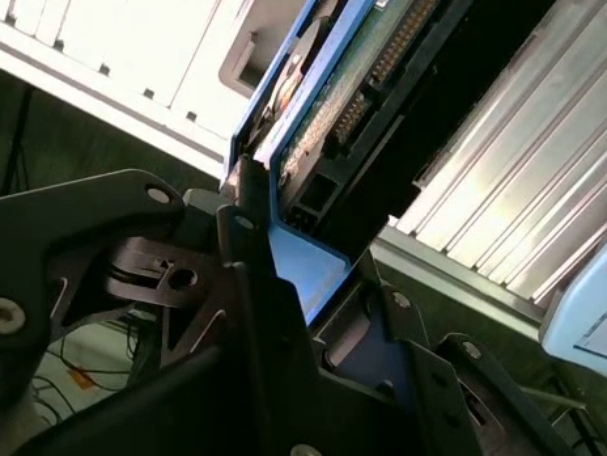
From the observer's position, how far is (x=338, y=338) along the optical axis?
0.134 metres

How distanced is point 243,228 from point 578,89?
1.424 ft

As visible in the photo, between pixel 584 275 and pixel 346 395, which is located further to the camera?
pixel 584 275

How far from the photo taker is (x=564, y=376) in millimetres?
1612

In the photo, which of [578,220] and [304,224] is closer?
[304,224]

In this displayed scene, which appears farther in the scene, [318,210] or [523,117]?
[523,117]

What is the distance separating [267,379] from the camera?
7.7cm

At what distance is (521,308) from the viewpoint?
22.28 inches

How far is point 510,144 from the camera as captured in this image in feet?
1.563

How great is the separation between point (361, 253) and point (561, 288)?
462 millimetres

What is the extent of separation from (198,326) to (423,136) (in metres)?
0.068

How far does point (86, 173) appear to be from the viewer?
1.293m

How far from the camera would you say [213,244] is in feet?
0.369

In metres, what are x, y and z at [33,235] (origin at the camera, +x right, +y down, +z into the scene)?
(-0.044, 0.001, 0.082)

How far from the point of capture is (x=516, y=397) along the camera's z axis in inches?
4.65

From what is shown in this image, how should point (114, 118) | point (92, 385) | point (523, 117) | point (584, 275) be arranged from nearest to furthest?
point (114, 118) → point (523, 117) → point (584, 275) → point (92, 385)

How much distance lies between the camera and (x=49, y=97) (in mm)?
1194

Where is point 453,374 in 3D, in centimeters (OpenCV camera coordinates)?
(3.0, 3.0, 10.6)

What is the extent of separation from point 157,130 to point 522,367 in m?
1.490

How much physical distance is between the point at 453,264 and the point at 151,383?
49.2cm

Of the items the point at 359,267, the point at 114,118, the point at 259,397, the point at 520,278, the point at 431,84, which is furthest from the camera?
the point at 520,278

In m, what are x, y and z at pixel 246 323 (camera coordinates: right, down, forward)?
(-0.010, 0.016, 0.086)
